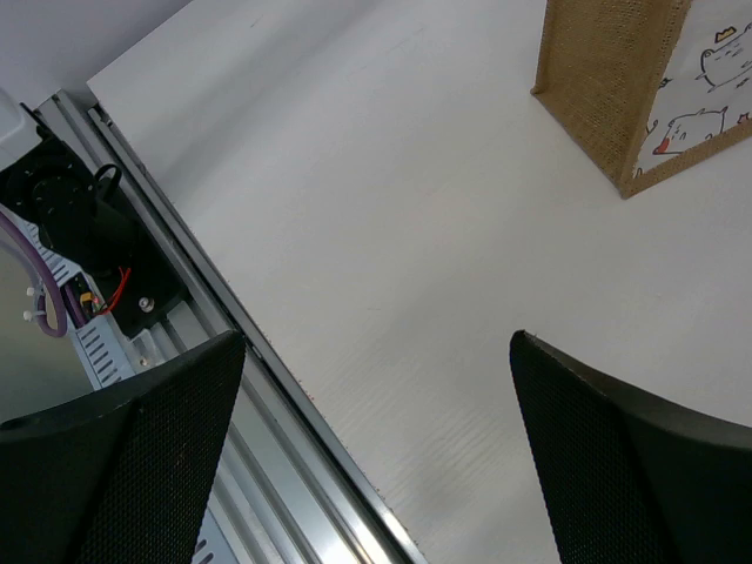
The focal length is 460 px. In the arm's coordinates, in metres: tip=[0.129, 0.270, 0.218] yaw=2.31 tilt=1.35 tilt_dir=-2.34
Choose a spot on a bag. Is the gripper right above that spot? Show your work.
Bag: pixel (646, 79)
Going straight down, the gripper lands at: (455, 429)
Gap right in the picture ≈ 0.144 m
Gap up in the picture ≈ 0.188 m
Picture right, in the arm's axes = (cos(yaw), sin(yaw)) = (cos(2.31), sin(2.31)) = (-0.674, 0.739)
Picture up, in the arm's axes = (-sin(yaw), cos(yaw)) = (-0.739, -0.674)
Move = gap right × picture right + gap up × picture up = 0.144 × (-0.674, 0.739) + 0.188 × (-0.739, -0.674) = (-0.236, -0.020) m
Target = tip + move = (0.129, 0.270) + (-0.236, -0.020) = (-0.107, 0.250) m
Length of the move = √((-0.236)² + (-0.020)²) = 0.237 m
Lined up (within 0.02 m)? 0.237 ≥ 0.02, so no
